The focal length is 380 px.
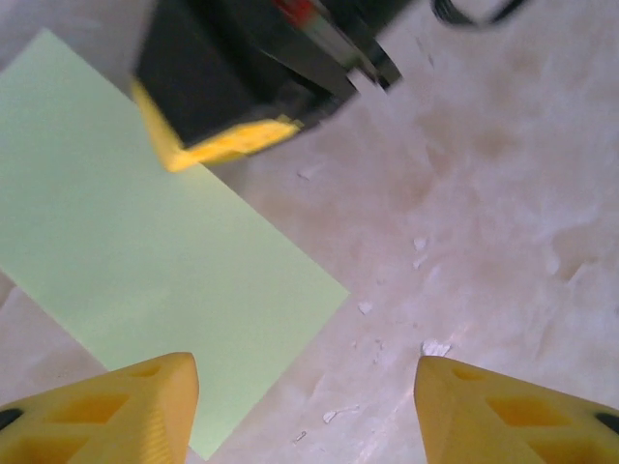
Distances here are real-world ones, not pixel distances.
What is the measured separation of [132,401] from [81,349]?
0.124 meters

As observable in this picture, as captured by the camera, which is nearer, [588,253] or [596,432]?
[596,432]

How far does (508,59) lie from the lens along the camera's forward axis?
251mm

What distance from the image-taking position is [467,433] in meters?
0.067

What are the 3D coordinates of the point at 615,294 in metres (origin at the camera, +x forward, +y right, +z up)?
(0.222, 0.185, -0.035)

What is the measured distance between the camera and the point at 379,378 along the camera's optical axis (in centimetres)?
18.9

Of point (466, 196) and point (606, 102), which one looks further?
point (606, 102)

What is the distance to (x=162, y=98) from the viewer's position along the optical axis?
13.5 centimetres

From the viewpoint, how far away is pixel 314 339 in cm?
18.9

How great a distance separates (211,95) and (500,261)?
0.179 m

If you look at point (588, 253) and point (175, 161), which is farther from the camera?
point (588, 253)

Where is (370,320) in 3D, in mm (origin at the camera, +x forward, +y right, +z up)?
(195, 35, -44)

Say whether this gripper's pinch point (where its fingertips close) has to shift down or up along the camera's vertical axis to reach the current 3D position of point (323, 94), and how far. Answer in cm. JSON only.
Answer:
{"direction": "up", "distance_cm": 8.5}

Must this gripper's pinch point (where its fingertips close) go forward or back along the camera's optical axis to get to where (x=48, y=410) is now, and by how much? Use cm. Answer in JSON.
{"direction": "back", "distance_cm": 2.8}

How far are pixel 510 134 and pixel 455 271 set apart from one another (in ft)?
0.324

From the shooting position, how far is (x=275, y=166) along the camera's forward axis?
0.207m

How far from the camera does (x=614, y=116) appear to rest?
0.255 metres

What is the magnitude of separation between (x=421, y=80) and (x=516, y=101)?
6.6cm

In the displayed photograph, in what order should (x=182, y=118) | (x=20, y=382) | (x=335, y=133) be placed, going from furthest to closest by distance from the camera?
1. (x=335, y=133)
2. (x=20, y=382)
3. (x=182, y=118)

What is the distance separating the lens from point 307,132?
21.4 centimetres

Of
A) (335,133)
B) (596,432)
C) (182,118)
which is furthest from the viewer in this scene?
(335,133)

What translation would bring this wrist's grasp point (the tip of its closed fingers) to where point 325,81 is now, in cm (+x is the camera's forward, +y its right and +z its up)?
(2.8, 0.6, 8.3)

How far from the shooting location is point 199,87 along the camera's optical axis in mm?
127

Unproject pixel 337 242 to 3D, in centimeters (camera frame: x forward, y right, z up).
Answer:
(20.2, 1.8, -0.4)

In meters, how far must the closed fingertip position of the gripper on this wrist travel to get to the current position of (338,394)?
0.101

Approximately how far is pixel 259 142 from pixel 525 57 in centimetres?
21.0
